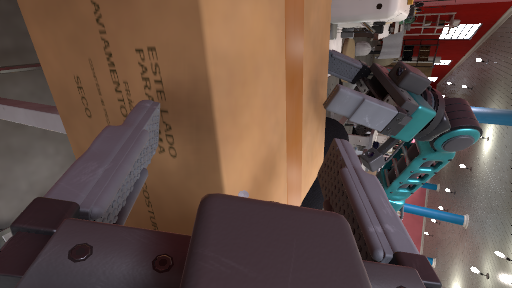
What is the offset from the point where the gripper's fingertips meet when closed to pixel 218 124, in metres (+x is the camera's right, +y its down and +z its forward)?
(-0.015, -0.009, -0.003)

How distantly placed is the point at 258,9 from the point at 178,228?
0.164 meters

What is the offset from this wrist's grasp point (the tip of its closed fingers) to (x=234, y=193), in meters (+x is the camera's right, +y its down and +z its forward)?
(-0.008, 0.034, 0.023)

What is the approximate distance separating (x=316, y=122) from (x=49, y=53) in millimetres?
261

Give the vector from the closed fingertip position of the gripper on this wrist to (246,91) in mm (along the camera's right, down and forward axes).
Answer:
(0, -31, 17)

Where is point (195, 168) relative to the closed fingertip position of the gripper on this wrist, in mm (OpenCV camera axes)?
(-32, 17, 17)

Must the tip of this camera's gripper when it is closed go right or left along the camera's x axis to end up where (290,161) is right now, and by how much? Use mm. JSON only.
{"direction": "right", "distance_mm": 39}

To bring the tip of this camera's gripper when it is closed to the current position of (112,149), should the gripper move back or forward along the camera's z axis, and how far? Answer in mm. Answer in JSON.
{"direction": "back", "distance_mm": 53}

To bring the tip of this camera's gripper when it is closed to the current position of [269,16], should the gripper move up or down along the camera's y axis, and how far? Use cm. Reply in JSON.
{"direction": "up", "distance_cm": 8.4}

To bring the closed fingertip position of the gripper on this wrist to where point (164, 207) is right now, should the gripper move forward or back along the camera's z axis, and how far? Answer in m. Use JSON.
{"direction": "forward", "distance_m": 0.051}

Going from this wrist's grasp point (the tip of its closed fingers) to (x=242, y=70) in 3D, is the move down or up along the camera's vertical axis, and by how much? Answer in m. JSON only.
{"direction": "up", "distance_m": 0.043}

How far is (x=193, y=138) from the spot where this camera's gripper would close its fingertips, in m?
0.032

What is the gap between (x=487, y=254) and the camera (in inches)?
212.20

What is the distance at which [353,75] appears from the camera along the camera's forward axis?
386 millimetres

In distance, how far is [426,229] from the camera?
1308.3 centimetres

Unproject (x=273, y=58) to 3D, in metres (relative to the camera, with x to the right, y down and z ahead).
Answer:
(0.013, -0.062, 0.203)

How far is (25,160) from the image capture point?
0.867 meters

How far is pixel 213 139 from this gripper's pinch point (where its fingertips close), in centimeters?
1.8

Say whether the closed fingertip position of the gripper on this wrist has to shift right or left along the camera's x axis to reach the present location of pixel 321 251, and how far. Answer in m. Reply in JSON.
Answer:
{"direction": "right", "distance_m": 0.018}
